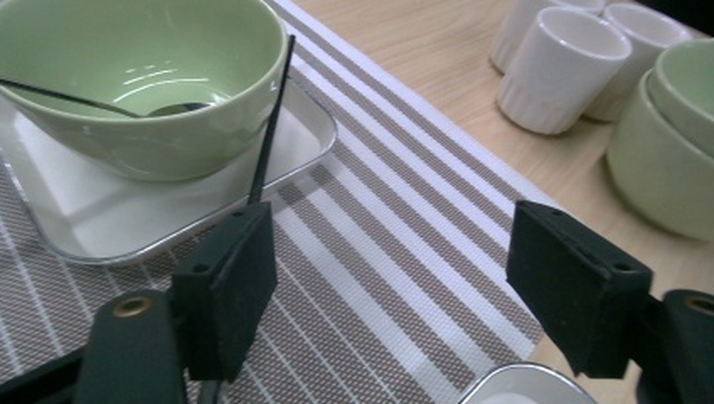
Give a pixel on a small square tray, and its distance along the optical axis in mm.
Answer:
[312,143], 227 mm

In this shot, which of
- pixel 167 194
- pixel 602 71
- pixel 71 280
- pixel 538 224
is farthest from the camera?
pixel 602 71

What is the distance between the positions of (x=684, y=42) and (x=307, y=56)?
24.9 centimetres

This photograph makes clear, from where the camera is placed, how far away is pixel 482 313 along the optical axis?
7.09 inches

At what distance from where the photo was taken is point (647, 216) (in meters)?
0.23

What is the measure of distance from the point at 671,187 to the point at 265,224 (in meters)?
0.23

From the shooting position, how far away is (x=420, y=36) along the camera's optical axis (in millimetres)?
335

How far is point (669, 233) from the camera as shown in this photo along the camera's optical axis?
23.5 centimetres

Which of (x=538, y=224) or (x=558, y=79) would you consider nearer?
(x=538, y=224)

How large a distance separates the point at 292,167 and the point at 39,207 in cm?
11.9

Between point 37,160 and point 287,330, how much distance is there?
161mm

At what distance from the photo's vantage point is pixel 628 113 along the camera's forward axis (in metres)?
0.22

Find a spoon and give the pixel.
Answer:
(91, 103)

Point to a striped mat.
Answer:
(404, 228)

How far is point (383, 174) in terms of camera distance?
225 mm

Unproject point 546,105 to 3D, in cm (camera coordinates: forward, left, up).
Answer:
(25.1, -13.0, 6.7)

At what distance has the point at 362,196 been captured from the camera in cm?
21.2

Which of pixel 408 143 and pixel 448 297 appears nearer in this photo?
pixel 448 297

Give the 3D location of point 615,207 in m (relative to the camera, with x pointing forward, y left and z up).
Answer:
(0.241, -0.172, -0.004)

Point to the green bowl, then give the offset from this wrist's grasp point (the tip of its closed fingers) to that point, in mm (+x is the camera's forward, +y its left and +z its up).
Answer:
[142,83], offset (98, 135, 77)

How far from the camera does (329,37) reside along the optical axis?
30.8 cm
